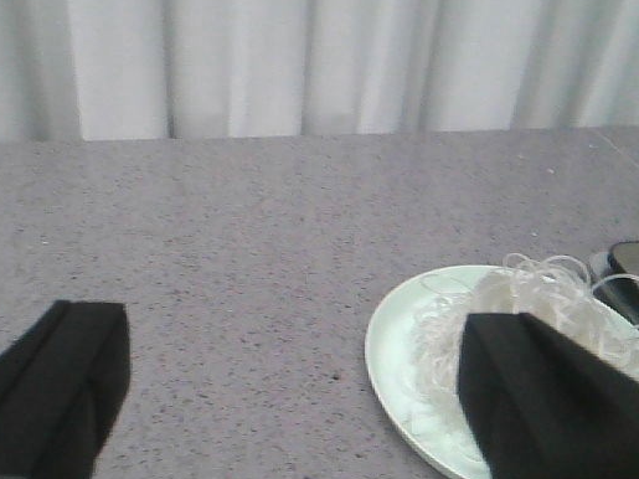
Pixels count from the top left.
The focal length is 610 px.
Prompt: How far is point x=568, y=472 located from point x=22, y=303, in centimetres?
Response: 43.7 cm.

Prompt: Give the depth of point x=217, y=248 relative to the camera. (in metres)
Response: 0.497 m.

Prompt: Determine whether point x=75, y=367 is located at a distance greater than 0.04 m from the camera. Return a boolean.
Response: True

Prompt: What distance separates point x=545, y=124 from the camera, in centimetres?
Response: 73.5 cm.

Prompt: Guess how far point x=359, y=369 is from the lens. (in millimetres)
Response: 400 mm.

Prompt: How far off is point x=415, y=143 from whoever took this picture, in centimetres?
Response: 66.9 cm.

